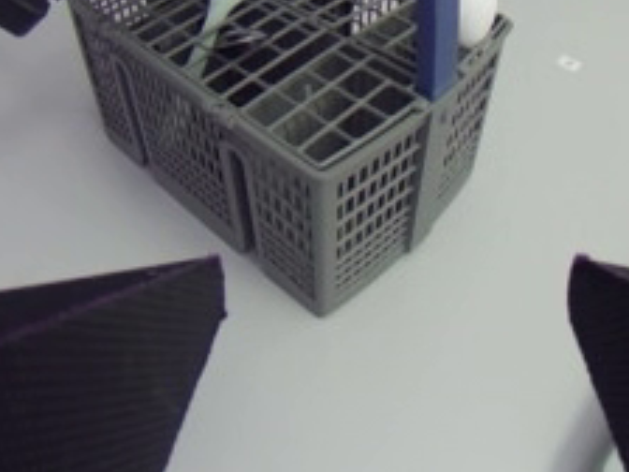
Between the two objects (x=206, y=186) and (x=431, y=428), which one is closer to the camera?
(x=431, y=428)

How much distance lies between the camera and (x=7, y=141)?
0.43 m

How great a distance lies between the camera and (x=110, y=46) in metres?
0.32

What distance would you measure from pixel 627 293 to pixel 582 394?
0.840 ft

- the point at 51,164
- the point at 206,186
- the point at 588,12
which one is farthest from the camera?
the point at 588,12

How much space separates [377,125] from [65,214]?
22.7cm

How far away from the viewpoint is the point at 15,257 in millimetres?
368

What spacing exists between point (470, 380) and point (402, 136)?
136mm

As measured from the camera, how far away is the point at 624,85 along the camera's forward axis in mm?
454

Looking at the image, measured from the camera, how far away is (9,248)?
372 mm

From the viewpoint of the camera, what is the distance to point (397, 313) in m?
0.34

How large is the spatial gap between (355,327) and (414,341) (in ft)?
0.10

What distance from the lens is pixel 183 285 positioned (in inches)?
3.74

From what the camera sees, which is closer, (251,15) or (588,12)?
(251,15)

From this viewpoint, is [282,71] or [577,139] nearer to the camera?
[282,71]

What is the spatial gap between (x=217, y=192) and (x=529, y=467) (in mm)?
211

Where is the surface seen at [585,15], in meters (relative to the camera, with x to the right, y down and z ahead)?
(0.245, -0.195, 0.515)

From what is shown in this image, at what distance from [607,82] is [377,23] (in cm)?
25.5

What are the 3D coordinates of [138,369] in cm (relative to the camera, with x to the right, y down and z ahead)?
(-2.4, 1.8, 8.3)

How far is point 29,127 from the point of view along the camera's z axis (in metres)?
0.44

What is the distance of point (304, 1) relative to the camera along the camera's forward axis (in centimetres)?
31.6

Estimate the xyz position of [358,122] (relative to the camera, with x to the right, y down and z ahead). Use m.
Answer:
(0.018, -0.048, 0.268)

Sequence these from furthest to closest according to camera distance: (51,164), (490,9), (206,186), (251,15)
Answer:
(51,164)
(206,186)
(251,15)
(490,9)
